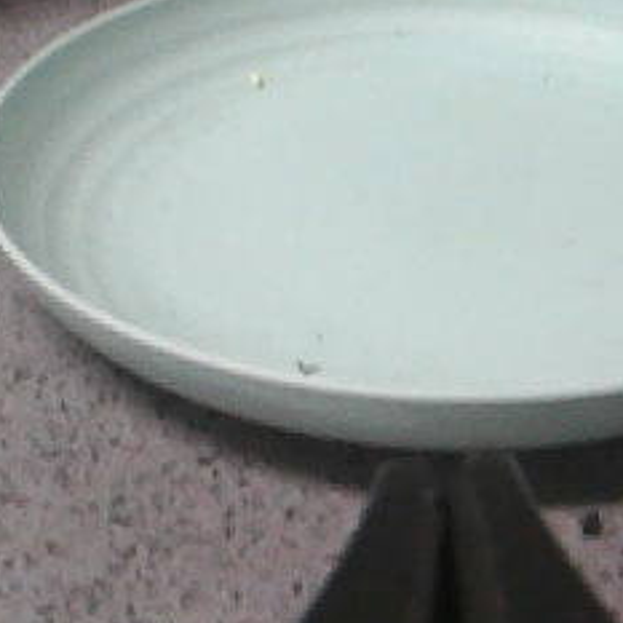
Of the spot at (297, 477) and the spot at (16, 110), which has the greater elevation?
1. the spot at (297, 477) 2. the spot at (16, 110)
2
